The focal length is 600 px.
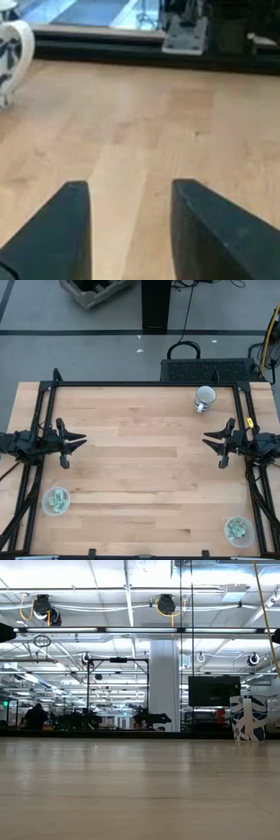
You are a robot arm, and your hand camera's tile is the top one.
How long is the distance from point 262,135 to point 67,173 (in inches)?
7.92

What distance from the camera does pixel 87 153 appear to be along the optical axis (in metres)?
0.533

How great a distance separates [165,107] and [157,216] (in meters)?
0.221

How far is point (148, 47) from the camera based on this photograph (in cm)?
82.6

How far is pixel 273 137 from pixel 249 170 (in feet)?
0.265

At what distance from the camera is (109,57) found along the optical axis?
2.589 feet

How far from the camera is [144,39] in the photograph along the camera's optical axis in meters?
0.842

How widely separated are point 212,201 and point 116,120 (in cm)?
51.2

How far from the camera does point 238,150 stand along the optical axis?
0.555 meters

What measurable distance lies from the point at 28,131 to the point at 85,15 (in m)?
2.959

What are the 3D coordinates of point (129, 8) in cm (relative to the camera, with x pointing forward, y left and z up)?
(361.9, 6.7, 80.7)

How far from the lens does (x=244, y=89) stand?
2.314 feet

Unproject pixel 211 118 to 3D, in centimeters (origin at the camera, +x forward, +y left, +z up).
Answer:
(61.8, -7.0, 2.3)

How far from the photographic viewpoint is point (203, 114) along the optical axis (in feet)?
2.059

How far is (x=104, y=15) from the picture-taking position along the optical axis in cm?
344.6

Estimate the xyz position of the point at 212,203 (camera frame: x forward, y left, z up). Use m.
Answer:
(0.097, -0.011, -0.010)

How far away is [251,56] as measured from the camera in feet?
2.537

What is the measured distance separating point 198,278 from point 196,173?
41.8 cm
